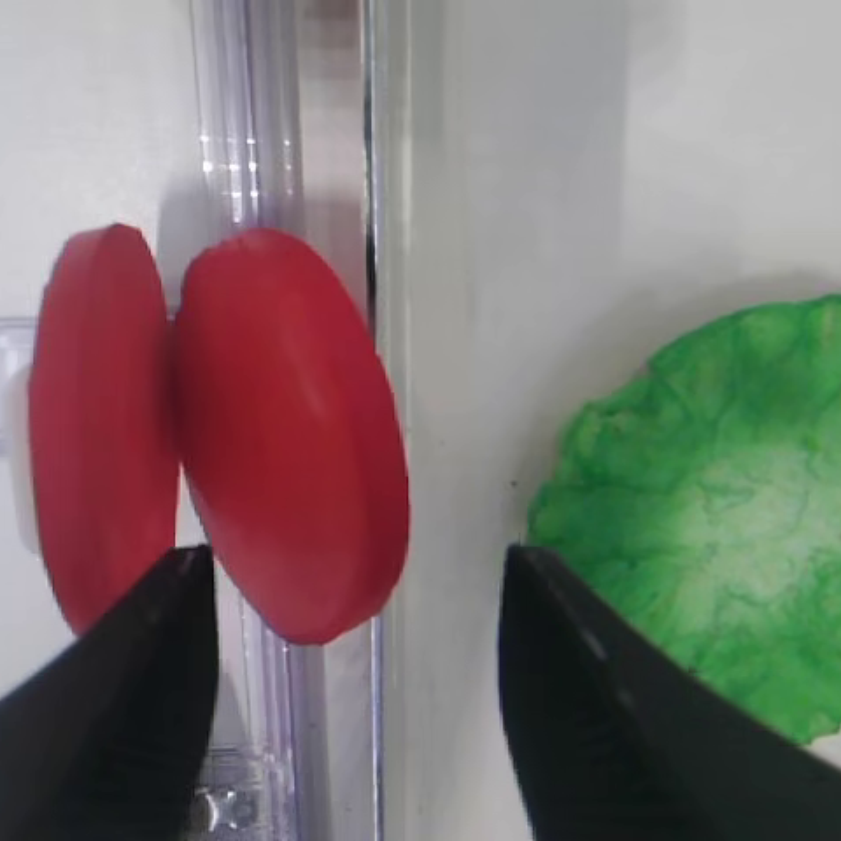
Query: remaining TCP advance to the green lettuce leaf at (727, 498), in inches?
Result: 3 inches
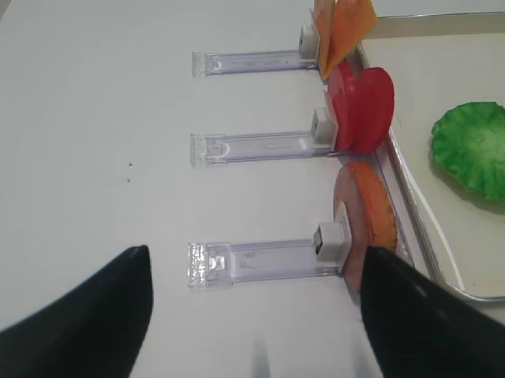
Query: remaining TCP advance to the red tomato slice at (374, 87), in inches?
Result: 10 inches
